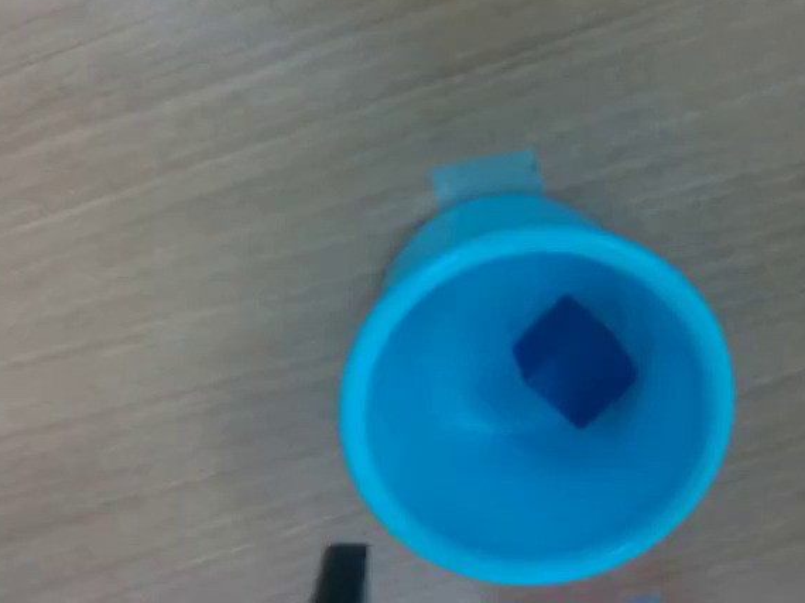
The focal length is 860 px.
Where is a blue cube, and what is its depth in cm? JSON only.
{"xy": [572, 362], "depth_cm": 26.6}
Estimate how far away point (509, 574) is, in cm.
22.6
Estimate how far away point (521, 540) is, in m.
0.23
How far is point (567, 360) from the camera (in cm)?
26.6
